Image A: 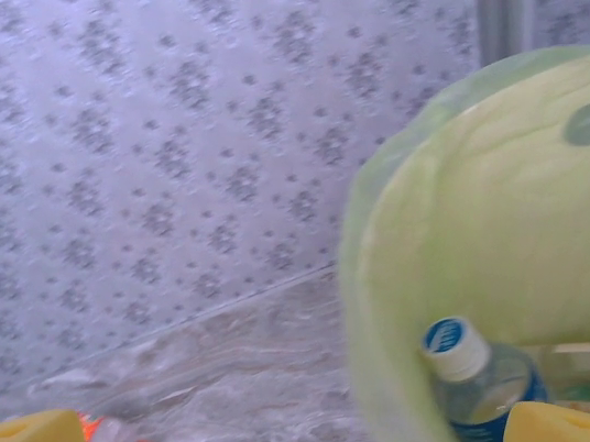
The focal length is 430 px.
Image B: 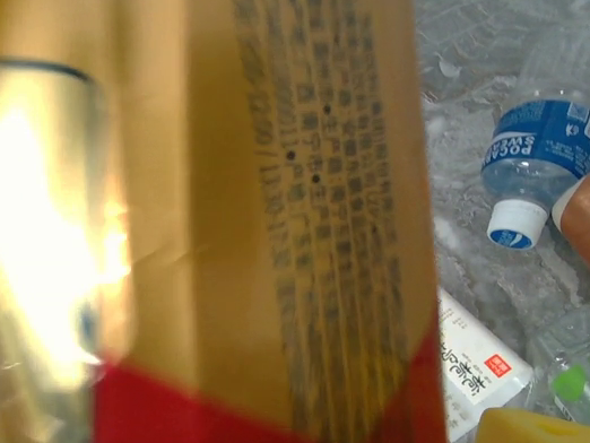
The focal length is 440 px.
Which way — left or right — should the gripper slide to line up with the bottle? right
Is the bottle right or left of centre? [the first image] right
